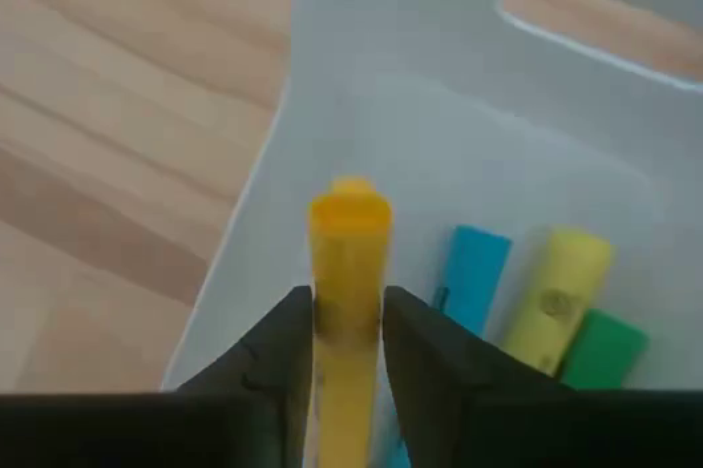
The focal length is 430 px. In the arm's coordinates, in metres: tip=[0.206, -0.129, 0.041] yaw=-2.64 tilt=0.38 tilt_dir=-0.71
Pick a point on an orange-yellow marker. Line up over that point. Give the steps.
Orange-yellow marker: pixel (348, 277)
Spot straight below the gripper: (350, 304)
Offset right in the image ≈ 0.000 m
Offset up in the image ≈ 0.008 m
Image right, in the arm's axes = (cos(yaw), sin(yaw)) = (cos(-2.64), sin(-2.64)) = (-0.877, -0.481)
Image up, in the arm's axes = (-sin(yaw), cos(yaw)) = (0.481, -0.877)
Move = offset right · image right + offset up · image up = 0.000 · (-0.877, -0.481) + 0.008 · (0.481, -0.877) = (0.004, -0.007) m
New position = tip + move = (0.206, -0.129) + (0.004, -0.007) = (0.210, -0.136) m
Length of the move = √(0.004² + (-0.007)²) = 0.008 m
Already lined up (within 0.02 m)? 0.008 < 0.02, so yes
